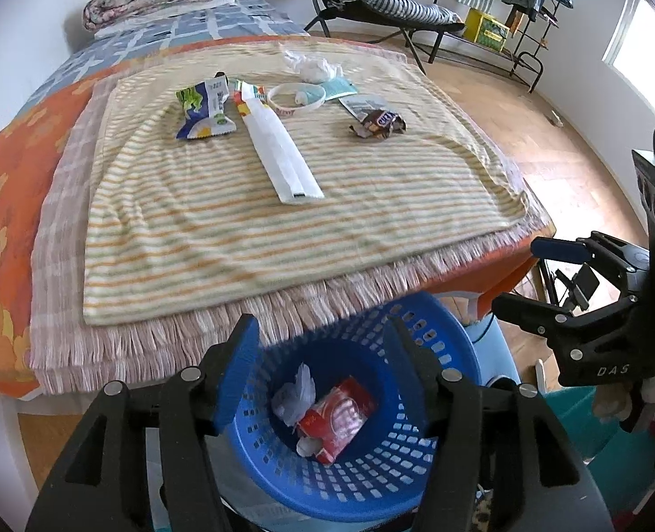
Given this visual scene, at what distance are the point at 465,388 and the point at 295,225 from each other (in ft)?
0.595

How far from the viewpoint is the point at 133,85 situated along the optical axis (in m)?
0.284

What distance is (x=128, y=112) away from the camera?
25.5 centimetres

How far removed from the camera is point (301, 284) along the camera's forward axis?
203 mm

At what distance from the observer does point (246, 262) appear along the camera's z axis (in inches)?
7.83

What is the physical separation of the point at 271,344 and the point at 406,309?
0.584 ft

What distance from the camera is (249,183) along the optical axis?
0.231 m

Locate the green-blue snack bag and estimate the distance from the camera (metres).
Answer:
(204, 111), 0.241 metres

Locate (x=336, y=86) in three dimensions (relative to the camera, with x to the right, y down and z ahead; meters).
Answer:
(0.014, -0.249, 0.325)

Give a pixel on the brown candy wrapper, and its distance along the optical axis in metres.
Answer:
(378, 123), 0.282 metres

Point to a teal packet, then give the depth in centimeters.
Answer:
(339, 89), 32.6 centimeters

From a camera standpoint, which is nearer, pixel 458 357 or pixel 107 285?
pixel 107 285

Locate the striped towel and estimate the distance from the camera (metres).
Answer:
[273, 201], 0.227 metres

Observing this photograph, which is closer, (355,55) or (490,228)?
(490,228)

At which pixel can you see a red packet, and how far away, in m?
(336, 420), 0.378 m

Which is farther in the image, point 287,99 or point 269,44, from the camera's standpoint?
point 269,44

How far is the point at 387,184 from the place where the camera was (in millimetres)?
263

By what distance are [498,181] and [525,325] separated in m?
0.279

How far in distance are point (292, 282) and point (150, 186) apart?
0.538 ft

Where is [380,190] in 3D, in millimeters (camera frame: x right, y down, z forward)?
(51, -73, 258)

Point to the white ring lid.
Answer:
(296,99)

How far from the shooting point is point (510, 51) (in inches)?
57.96

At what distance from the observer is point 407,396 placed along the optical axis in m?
0.082
